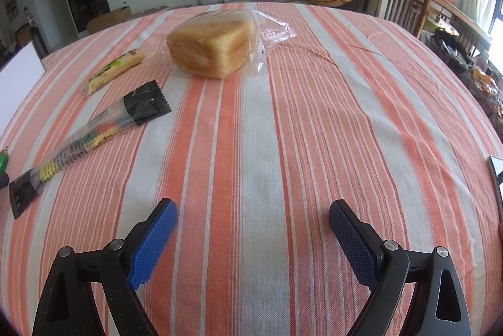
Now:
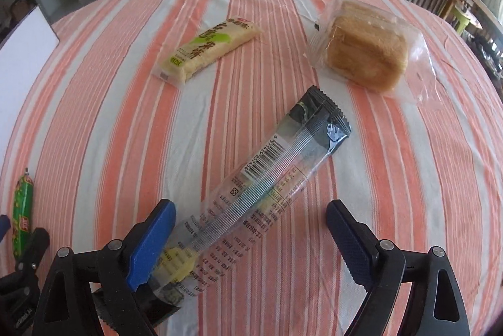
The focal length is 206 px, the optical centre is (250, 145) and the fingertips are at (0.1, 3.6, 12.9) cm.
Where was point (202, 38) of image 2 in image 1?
[107, 65]
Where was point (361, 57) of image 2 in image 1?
[191, 52]
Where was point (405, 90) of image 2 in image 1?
[251, 70]
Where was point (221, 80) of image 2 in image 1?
[109, 90]
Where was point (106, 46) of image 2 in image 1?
[68, 75]
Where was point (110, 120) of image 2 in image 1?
[52, 120]
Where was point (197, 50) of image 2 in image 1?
[101, 72]
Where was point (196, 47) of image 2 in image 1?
[101, 71]
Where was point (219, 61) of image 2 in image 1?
[115, 78]
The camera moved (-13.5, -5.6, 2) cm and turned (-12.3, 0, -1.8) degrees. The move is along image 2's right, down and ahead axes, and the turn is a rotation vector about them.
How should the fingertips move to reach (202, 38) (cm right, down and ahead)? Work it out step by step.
Match in image 1: (107, 65)
Lens distortion: too large to triangulate
Depth: about 15.0 cm
Right of the camera: about -4.0 cm
Down from the camera: about -8.8 cm
Offset = (right, down, depth) - fingertips = (-4.0, -8.8, 15.0) - (0.1, 3.6, 12.9) = (-4.1, -12.4, 2.1) cm
If I closed now, would that point be between the fingertips? no
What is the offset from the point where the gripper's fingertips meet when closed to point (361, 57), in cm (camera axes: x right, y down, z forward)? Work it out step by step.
Match in image 1: (191, 52)
Lens distortion: too large to triangulate
Depth: about 14.0 cm
Right of the camera: about 9.2 cm
Down from the camera: about -7.2 cm
Offset = (right, down, depth) - fingertips = (9.2, -7.2, 14.0) - (0.1, 3.6, 12.9) = (9.1, -10.8, 1.1) cm
If I closed now, would that point be between the fingertips? no
